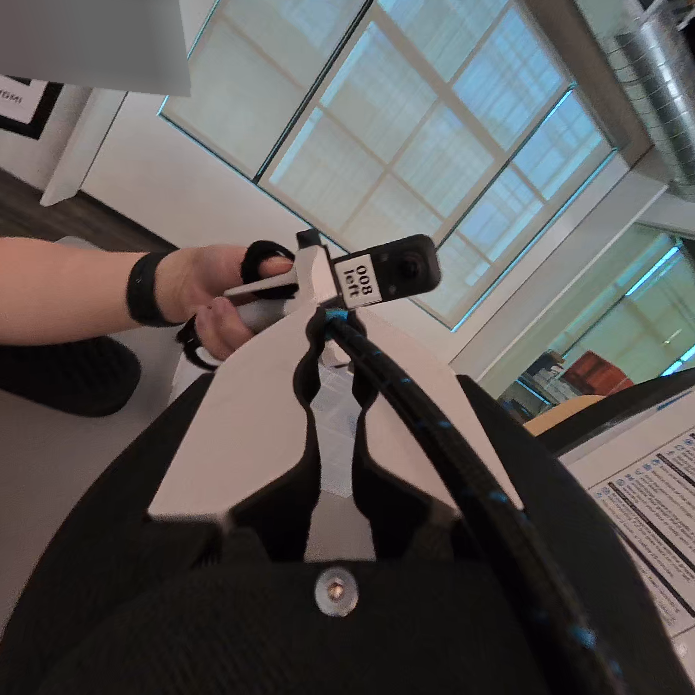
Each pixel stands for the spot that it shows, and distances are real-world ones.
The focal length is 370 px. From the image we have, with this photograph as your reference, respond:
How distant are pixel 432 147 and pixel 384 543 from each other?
300.1 cm

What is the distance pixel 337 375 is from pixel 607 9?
8.590ft

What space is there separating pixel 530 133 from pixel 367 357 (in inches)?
142.52

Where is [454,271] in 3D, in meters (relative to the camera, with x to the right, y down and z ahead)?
(0.984, -0.700, 3.398)

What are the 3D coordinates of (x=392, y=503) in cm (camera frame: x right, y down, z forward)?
(0.8, 2.9, 7.1)

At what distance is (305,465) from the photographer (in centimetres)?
7.3

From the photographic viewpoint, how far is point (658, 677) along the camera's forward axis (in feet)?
0.16

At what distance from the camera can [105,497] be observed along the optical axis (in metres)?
0.07

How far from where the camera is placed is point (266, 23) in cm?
224.1

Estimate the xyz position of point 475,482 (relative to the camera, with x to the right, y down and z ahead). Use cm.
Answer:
(2.3, 2.4, 6.9)

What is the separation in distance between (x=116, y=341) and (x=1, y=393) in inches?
5.13

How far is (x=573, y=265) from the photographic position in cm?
319.2

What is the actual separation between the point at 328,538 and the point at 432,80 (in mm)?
3092

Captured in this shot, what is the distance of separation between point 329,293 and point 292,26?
2.94 m

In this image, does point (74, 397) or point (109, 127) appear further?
point (109, 127)

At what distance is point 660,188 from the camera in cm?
287.7

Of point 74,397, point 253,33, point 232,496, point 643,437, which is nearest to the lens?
point 232,496

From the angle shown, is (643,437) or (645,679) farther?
(643,437)

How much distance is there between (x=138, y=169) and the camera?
2.41 m

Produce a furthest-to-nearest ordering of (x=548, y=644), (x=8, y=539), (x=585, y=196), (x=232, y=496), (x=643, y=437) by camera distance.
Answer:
(x=585, y=196), (x=643, y=437), (x=8, y=539), (x=232, y=496), (x=548, y=644)

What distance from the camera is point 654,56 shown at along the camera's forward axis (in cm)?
207.3

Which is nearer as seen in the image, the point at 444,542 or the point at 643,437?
the point at 444,542

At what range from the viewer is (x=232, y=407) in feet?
0.28
